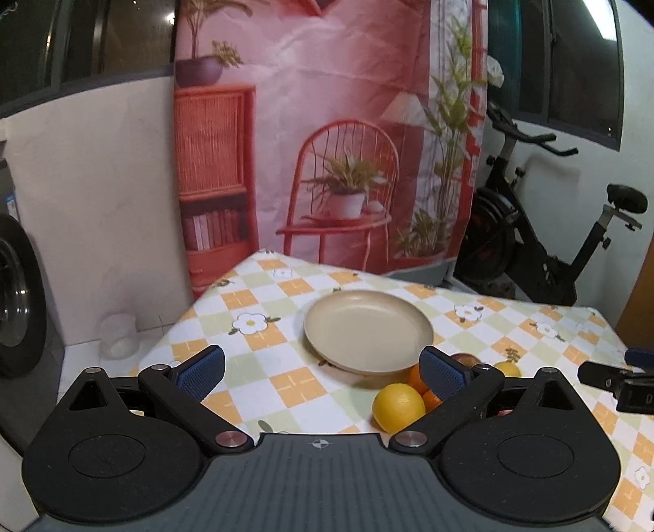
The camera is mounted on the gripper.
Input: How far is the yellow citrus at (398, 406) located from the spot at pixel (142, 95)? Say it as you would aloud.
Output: One hundred twelve centimetres
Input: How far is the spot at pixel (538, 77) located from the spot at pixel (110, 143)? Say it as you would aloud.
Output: Two hundred seventeen centimetres
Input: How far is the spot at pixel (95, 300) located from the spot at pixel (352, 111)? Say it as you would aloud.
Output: One hundred twenty centimetres
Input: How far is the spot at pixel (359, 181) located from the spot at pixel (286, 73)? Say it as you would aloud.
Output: Forty-four centimetres
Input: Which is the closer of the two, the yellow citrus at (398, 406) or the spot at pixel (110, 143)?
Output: The yellow citrus at (398, 406)
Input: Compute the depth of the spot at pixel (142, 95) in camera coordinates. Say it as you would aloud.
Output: Seventy-seven centimetres
